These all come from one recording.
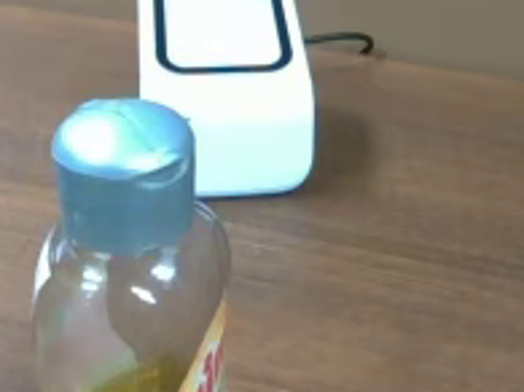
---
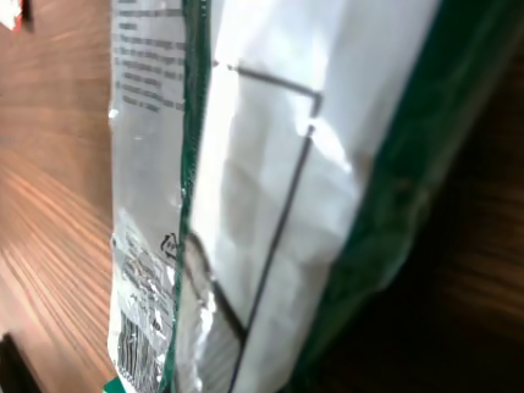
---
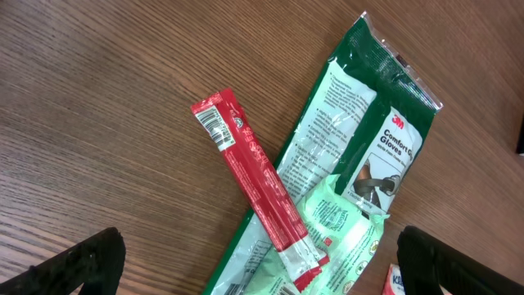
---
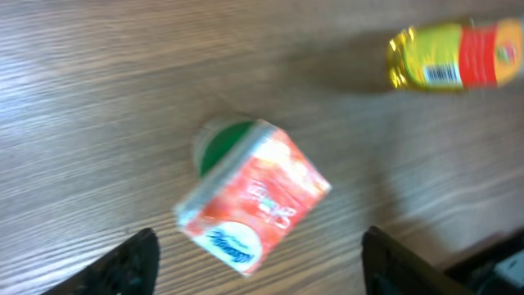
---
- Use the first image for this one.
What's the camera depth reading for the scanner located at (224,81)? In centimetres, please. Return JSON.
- {"result_cm": 45.3}
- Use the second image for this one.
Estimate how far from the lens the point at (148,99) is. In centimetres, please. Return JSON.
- {"result_cm": 12.8}
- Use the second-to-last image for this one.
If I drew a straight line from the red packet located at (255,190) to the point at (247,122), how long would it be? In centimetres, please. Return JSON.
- {"result_cm": 5.0}
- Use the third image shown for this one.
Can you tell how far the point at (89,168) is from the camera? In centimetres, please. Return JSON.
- {"result_cm": 17.1}
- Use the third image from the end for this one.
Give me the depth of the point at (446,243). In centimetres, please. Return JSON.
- {"result_cm": 7.2}
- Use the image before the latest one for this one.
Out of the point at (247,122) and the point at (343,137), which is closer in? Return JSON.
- {"result": "point at (247,122)"}
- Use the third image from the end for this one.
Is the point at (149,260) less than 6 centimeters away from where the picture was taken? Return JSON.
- {"result": false}
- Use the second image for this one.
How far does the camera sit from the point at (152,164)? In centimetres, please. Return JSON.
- {"result_cm": 13.3}
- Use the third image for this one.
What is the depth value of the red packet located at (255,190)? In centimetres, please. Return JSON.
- {"result_cm": 18.9}
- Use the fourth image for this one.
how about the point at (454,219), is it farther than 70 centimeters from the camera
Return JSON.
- {"result": false}
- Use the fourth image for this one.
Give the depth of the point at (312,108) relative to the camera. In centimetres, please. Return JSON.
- {"result_cm": 26.1}
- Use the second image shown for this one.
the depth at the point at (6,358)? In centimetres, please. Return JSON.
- {"result_cm": 39.8}
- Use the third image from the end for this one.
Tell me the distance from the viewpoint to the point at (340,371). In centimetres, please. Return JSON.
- {"result_cm": 9.4}
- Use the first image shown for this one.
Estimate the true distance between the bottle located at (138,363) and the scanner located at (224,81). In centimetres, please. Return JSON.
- {"result_cm": 26.6}
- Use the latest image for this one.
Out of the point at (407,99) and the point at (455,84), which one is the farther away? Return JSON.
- {"result": "point at (407,99)"}
